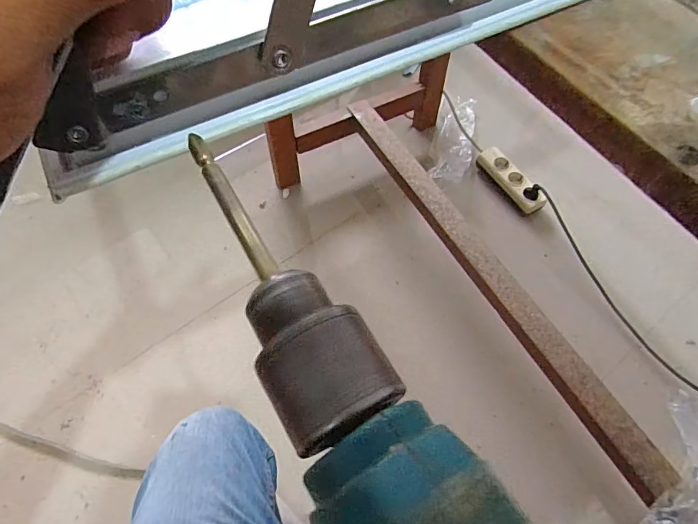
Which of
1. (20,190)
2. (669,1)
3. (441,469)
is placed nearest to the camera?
(441,469)

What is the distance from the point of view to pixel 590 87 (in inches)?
7.79

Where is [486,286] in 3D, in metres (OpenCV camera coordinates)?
(0.242, 0.043, 0.769)

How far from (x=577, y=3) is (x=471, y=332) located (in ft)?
2.29

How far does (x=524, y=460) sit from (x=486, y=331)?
9.20 inches

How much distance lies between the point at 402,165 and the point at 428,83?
0.27 m

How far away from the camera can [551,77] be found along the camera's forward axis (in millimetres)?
210

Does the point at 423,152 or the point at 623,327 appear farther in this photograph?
the point at 423,152

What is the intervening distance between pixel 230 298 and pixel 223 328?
6.4 cm

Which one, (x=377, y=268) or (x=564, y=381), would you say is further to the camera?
(x=377, y=268)

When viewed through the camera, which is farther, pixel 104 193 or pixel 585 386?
pixel 104 193

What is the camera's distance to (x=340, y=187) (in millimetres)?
1068

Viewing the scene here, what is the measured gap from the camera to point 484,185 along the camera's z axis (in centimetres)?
105.2

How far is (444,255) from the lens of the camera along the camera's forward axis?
3.085ft

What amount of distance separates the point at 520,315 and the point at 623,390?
28.0 cm

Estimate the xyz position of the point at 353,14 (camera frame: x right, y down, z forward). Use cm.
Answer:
(0.2, -9.9, 17.4)

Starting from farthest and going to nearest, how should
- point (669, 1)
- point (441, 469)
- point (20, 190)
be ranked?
point (20, 190) → point (669, 1) → point (441, 469)

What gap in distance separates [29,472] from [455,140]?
1.12 m

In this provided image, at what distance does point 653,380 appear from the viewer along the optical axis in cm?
79.4

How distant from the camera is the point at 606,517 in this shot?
0.70 meters

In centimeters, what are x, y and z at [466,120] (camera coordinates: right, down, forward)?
(30.8, -37.1, 113.9)

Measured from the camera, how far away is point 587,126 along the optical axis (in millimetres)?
202

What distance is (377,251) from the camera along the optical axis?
0.98 meters
